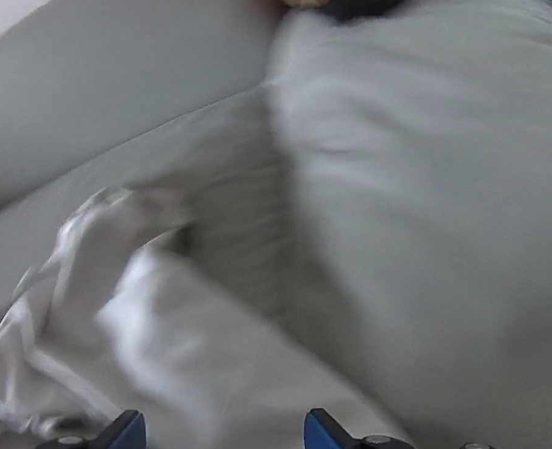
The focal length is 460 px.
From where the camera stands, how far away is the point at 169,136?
1.808ft

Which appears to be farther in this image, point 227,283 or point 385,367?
point 227,283

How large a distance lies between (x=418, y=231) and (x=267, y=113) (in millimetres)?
309

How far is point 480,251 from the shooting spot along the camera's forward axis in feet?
0.69

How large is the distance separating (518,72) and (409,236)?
151 millimetres

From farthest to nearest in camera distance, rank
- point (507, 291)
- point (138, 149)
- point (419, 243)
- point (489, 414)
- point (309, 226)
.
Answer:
point (138, 149)
point (309, 226)
point (419, 243)
point (507, 291)
point (489, 414)

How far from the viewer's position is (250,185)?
1.397 feet

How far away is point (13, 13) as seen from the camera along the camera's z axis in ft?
2.12

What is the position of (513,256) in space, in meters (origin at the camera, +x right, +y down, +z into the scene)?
(0.115, 0.010, 0.198)

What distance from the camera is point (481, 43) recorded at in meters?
0.31

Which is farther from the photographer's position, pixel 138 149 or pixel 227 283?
pixel 138 149

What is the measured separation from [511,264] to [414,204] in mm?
73

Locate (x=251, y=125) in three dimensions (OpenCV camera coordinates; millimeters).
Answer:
(-26, -112, 502)

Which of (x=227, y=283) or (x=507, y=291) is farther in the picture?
(x=227, y=283)

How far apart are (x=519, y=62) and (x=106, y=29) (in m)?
0.52

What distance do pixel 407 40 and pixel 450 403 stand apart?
0.30 meters

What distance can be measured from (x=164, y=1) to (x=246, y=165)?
0.954ft

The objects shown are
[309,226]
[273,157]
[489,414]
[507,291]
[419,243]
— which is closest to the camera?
[489,414]

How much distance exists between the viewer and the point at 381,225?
265 millimetres

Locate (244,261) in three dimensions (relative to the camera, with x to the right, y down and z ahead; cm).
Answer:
(-2.4, 2.9, 35.0)

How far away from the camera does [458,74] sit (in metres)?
0.30

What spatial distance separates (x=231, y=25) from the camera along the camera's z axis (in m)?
0.56

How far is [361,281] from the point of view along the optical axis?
25.4cm
